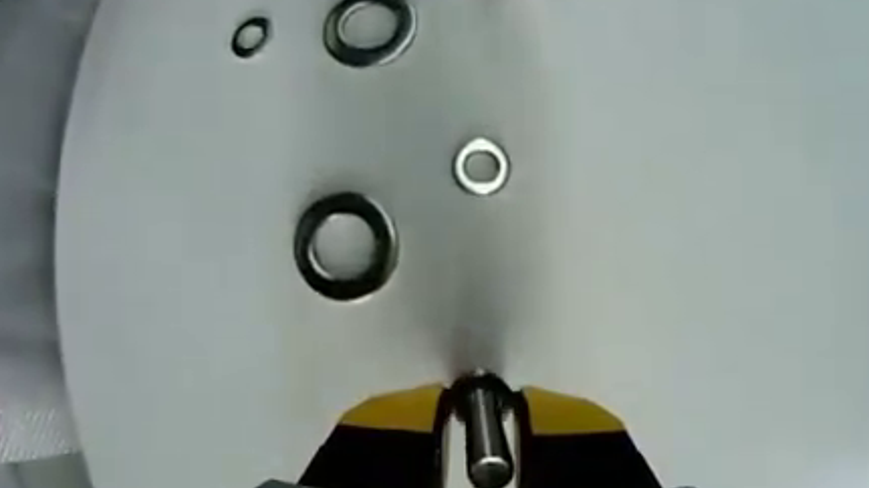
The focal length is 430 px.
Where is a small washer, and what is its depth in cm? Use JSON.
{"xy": [480, 146], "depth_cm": 14.0}
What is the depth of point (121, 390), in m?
0.124
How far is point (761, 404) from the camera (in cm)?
12.5
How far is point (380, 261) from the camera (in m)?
0.133
